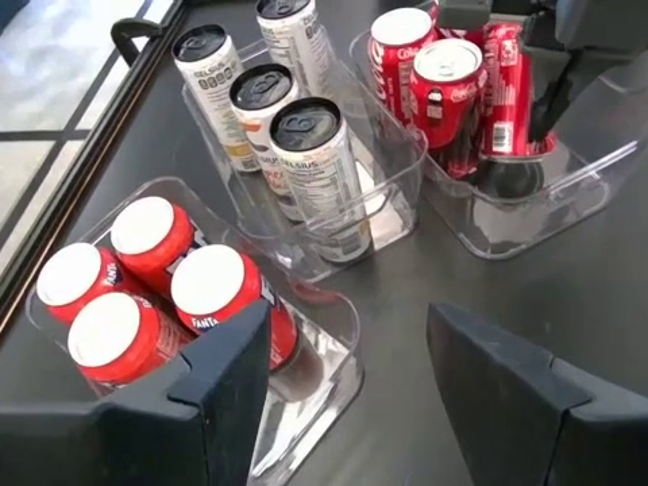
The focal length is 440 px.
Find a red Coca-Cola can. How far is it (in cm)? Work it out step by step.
Position in the image: (447, 80)
Opposite edges: (411, 105), (480, 111)
Size in the image = √((480 − 411)² + (111 − 105)²) = 69 px
Physical size ≈ 5.6 cm
Distance from the camera = focal length × physical size / size in the image = 440 × 5.6 / 69 = 35.7 cm
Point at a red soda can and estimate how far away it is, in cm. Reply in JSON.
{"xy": [126, 338], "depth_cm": 29.1}
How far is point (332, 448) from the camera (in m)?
0.346
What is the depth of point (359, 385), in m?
0.368
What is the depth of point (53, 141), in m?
2.197
